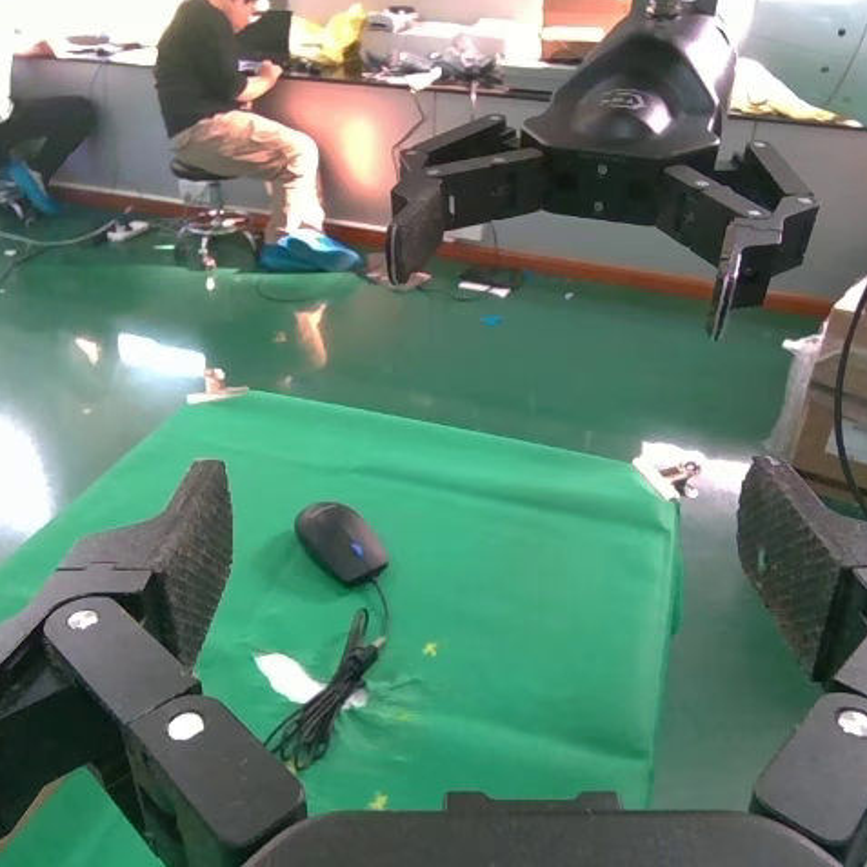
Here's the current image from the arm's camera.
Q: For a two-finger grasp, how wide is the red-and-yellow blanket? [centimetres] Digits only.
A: red-and-yellow blanket not found
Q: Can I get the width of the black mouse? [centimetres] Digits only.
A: 6.1
